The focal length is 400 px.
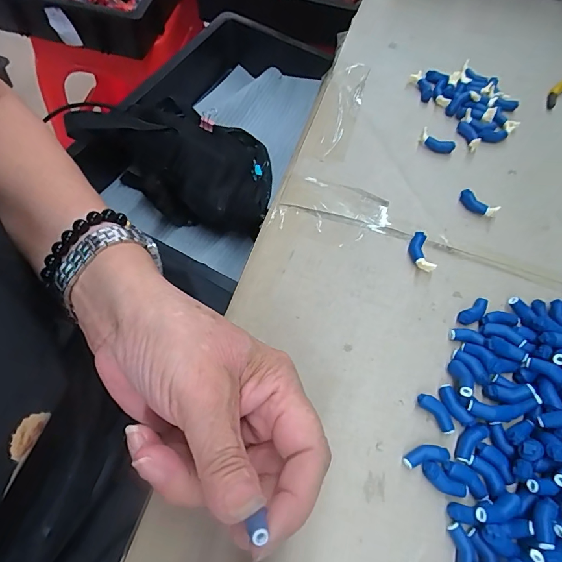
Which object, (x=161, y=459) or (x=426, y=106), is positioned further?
(x=426, y=106)

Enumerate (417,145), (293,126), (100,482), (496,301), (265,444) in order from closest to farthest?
(265,444) < (496,301) < (100,482) < (417,145) < (293,126)

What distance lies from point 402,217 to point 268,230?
97mm

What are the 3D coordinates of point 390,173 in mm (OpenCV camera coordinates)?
(84, -82, 309)

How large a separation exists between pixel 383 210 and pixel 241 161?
293 millimetres

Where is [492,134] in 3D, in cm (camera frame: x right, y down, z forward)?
(18.0, -12.5, 34.4)

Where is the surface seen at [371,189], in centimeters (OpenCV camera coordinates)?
(6.7, -6.8, 30.0)

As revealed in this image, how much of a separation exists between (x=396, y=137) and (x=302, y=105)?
37.2cm

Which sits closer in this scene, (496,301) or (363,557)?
(363,557)

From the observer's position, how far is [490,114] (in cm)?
35.3

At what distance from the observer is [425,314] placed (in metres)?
0.258

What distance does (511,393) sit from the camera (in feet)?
0.742

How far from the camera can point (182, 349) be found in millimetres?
170

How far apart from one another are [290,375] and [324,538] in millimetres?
84

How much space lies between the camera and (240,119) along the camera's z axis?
0.692 metres

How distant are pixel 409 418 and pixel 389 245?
0.380 ft

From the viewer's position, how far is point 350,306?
0.840 feet

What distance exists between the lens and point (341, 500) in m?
0.206

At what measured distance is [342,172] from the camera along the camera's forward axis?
12.23 inches

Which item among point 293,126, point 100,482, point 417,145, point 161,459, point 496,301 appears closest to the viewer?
point 161,459

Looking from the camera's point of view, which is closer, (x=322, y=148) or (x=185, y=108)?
(x=322, y=148)

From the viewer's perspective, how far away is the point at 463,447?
0.714ft

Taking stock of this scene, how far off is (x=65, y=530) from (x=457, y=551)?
0.240 metres
